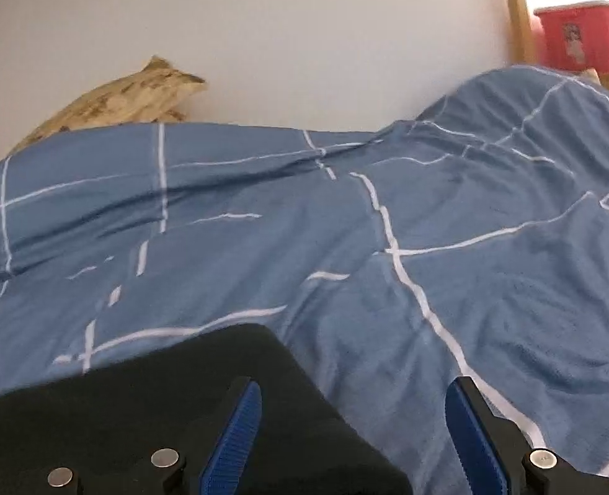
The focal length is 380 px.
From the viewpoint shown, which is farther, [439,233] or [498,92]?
[498,92]

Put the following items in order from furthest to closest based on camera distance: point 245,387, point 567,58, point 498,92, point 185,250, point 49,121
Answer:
point 567,58, point 498,92, point 49,121, point 185,250, point 245,387

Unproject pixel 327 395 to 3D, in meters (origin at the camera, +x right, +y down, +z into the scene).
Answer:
(0.014, 0.100, 0.248)

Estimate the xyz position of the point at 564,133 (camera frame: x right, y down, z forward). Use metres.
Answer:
(0.489, -0.233, 0.592)

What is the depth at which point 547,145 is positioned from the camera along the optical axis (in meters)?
0.594

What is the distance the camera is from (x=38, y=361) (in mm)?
306

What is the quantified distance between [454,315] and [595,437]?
158mm

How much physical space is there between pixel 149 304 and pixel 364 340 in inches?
8.22

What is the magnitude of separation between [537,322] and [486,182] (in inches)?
11.87

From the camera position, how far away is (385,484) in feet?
0.438

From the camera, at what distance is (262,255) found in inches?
15.77

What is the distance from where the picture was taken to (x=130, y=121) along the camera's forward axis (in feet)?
2.247

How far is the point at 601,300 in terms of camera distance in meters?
0.246

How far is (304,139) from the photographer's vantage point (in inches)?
34.15

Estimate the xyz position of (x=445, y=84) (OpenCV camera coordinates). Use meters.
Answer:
(0.416, -0.510, 1.048)

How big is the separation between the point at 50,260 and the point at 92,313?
31.4 centimetres

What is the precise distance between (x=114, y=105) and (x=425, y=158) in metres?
0.625

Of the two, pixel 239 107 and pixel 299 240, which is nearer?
pixel 299 240

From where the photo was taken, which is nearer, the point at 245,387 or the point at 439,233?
the point at 245,387

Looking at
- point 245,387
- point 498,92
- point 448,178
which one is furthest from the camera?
point 498,92

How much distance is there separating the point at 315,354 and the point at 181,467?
21.7 cm

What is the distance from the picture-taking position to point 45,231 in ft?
1.932

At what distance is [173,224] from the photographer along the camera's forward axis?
59.7 cm
